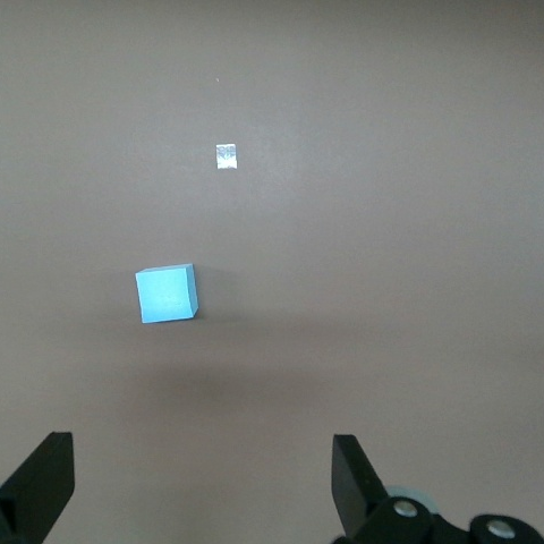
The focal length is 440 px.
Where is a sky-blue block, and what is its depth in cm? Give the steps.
Location: (167, 288)
Opposite edges: (139, 296), (195, 290)
Apparent span = √((195 - 139)² + (296 - 290)²) = 56 px
Real span ≈ 6.7 cm
Distance from the camera = focal length · real span / apparent span = 440 · 6.7 / 56 = 52.6 cm
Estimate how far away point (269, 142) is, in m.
0.55
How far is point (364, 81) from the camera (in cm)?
53.2
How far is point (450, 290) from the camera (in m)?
0.56
